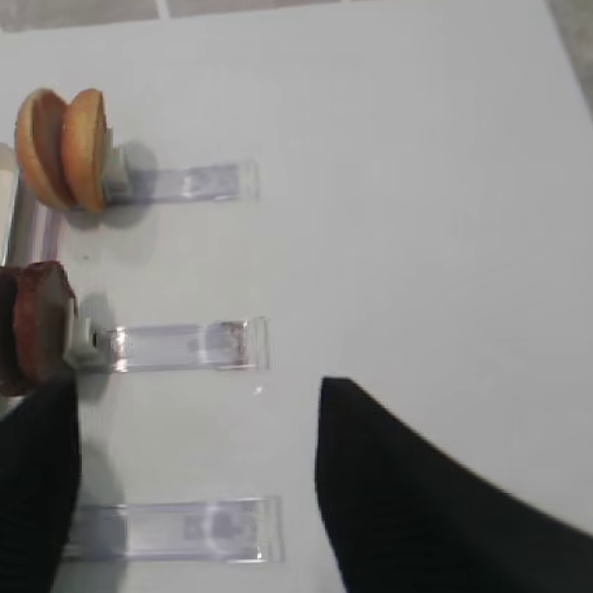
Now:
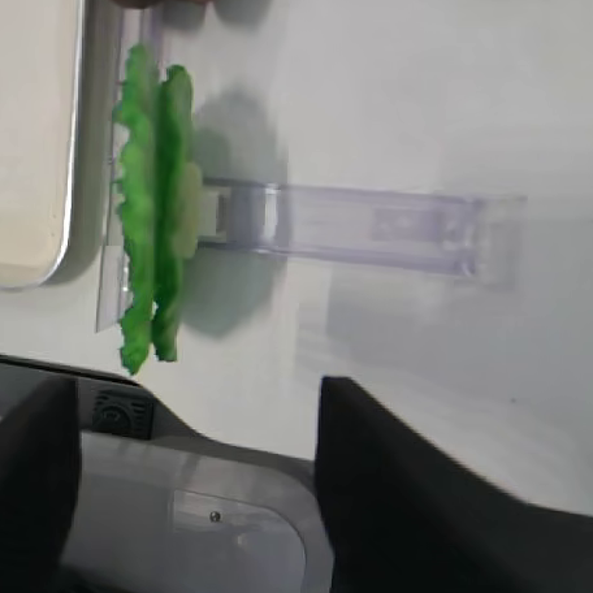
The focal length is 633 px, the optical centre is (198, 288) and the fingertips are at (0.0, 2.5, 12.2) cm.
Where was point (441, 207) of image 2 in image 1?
[227, 510]
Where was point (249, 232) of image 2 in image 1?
[97, 544]
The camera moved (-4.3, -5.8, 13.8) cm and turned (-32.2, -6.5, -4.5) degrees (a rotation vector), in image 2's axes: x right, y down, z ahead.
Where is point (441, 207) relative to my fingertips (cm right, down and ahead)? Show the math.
In image 1: (227, 510)
Lens distortion: small
With the camera's turn undone = (227, 510) rotated by (32.2, 6.5, 4.5) degrees = (296, 148)
Parallax in x = 296 - 441 = -145 px
Pixels from centre = 296 - 198 = 98 px
Depth = (focal length * move right - pixels from centre * move ahead) / parallax = (633 * (-4.3) - 98 * 13.8) / (-145) = (-2721.9 - 1352.4) / (-145) = -4074.3 / (-145) = 28.1 cm
Right of the camera = (x - centre x) * depth / focal length = (441 - 198) * 28.1 / 633 = 10.8 cm
Down from the camera = (y - centre y) * depth / focal length = (207 - 288) * 28.1 / 633 = -3.6 cm
Offset = (right, down, depth) - fingertips = (10.8, -3.6, 28.1) - (0.0, 2.5, 12.2) = (10.8, -6.1, 15.9) cm
Between the fingers? no
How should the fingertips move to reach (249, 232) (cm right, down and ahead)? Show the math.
In image 1: (97, 544)
Lens distortion: small
With the camera's turn undone = (97, 544) rotated by (32.2, 6.5, 4.5) degrees = (170, 168)
Parallax in x = 170 - 249 = -79 px
Pixels from centre = 170 - 198 = -28 px
Depth = (focal length * move right - pixels from centre * move ahead) / parallax = (633 * (-4.3) - (-28) * 13.8) / (-79) = (-2721.9 - (-386.4)) / (-79) = -2335.5 / (-79) = 29.6 cm
Right of the camera = (x - centre x) * depth / focal length = (249 - 198) * 29.6 / 633 = 2.4 cm
Down from the camera = (y - centre y) * depth / focal length = (232 - 288) * 29.6 / 633 = -2.6 cm
Offset = (right, down, depth) - fingertips = (2.4, -2.6, 29.6) - (0.0, 2.5, 12.2) = (2.4, -5.1, 17.4) cm
Between the fingers? no
